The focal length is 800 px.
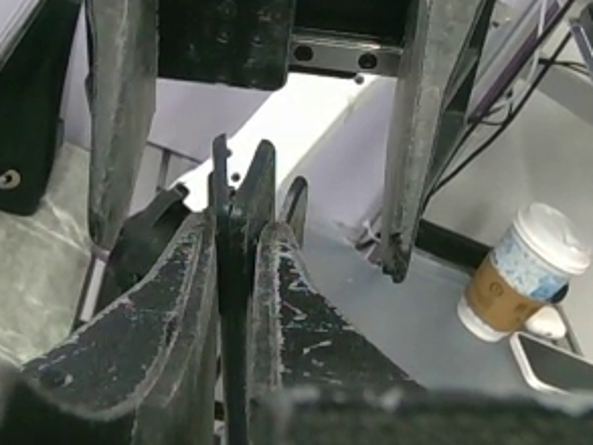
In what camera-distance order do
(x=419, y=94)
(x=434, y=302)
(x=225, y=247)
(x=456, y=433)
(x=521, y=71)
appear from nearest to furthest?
(x=456, y=433), (x=225, y=247), (x=419, y=94), (x=521, y=71), (x=434, y=302)

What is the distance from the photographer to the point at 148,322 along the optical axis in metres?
0.095

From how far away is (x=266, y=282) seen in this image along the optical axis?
0.110 metres

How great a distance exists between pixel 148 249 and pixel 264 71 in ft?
1.009

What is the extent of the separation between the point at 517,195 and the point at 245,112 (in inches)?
15.45

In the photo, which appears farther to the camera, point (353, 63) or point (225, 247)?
point (353, 63)

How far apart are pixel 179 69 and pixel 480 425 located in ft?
0.704

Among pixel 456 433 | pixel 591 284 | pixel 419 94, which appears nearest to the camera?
pixel 456 433

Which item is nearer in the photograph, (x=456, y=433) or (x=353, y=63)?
(x=456, y=433)

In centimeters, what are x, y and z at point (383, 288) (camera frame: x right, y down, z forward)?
(9.3, 6.9, 86.2)

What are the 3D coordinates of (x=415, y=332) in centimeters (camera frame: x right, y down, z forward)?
(12.2, 11.1, 83.1)

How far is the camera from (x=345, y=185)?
887 millimetres

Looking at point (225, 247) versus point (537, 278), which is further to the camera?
point (537, 278)

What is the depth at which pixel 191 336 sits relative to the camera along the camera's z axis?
91 mm

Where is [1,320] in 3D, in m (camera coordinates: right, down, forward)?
(-0.219, 0.072, 0.590)

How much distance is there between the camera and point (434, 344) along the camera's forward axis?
82.9 cm

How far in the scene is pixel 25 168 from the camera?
2.146 ft

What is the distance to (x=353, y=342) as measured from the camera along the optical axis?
0.091 m

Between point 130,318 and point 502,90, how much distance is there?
73.0 cm

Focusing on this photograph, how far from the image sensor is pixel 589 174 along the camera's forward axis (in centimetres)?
100.4

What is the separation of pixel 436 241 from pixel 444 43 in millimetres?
787

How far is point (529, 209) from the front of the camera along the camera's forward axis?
84.1cm

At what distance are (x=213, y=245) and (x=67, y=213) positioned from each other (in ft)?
2.003
